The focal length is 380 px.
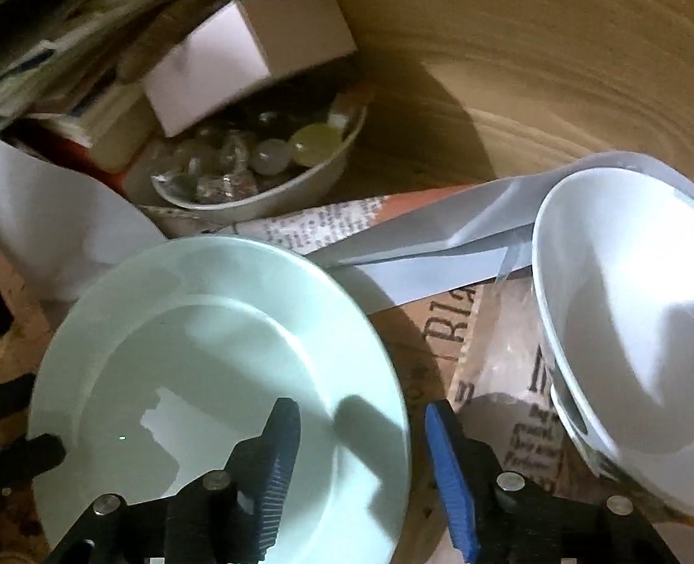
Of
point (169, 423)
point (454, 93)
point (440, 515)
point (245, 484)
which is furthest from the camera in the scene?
point (454, 93)

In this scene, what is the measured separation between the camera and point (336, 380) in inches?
4.96

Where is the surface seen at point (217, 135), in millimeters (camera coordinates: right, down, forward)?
(-54, -62, 142)

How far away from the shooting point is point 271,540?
2.64 inches

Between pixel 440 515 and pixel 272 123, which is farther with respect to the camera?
pixel 272 123

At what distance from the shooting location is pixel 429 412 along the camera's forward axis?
0.11 meters

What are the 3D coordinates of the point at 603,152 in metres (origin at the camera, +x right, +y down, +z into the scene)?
(0.107, -0.058, 0.125)

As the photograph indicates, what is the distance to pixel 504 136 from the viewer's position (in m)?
0.16

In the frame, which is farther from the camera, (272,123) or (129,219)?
(129,219)

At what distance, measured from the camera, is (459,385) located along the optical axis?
0.430 ft

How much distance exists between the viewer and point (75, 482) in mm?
121

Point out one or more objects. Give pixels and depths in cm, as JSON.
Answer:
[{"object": "white bowl", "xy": [656, 343], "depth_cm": 12.1}, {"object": "white box", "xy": [249, 63], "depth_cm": 10.6}]

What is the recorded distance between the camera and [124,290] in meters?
0.15

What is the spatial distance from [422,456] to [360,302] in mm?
63

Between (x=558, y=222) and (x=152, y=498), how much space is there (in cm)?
18.6

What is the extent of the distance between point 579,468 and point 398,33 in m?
0.20

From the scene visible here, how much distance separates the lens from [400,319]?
14.5 centimetres

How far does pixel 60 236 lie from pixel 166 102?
0.09 m
